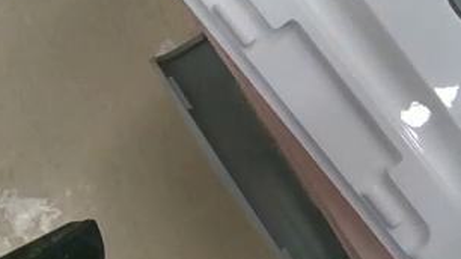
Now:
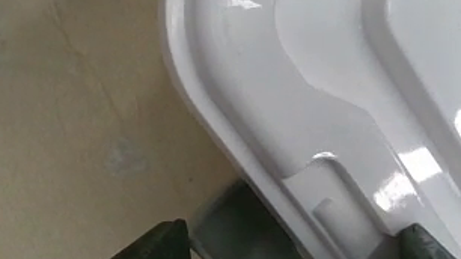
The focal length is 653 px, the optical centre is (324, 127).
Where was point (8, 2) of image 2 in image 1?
out of view
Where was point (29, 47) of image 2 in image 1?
out of view
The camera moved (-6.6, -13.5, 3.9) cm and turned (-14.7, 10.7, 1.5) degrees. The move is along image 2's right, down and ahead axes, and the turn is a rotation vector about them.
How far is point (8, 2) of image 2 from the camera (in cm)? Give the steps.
Same point in image 1: out of view, so can't triangulate
Depth ≈ 24.5 cm
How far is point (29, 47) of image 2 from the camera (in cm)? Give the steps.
Same point in image 1: out of view, so can't triangulate
Depth ≈ 25.1 cm
